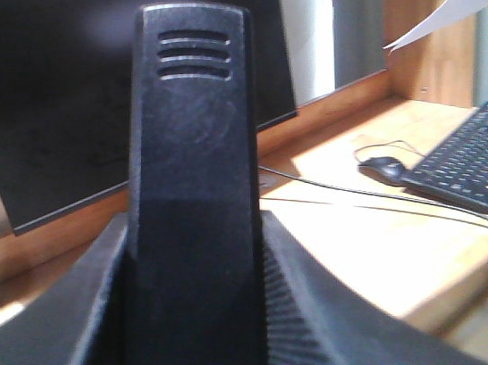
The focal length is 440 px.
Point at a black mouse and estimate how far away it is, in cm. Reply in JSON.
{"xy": [383, 169], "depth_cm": 86.0}
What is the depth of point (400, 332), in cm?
6.1
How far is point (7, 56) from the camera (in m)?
0.57
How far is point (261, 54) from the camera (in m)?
0.78
